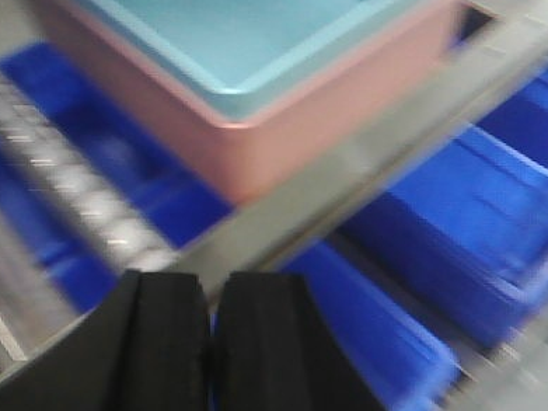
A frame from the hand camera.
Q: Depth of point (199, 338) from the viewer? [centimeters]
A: 10.2 cm
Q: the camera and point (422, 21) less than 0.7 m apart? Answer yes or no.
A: yes
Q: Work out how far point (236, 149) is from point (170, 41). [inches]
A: 6.9 in
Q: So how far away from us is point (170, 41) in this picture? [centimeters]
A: 57.1 cm
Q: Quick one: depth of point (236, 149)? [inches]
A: 17.4 in
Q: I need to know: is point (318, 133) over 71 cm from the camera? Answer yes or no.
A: no
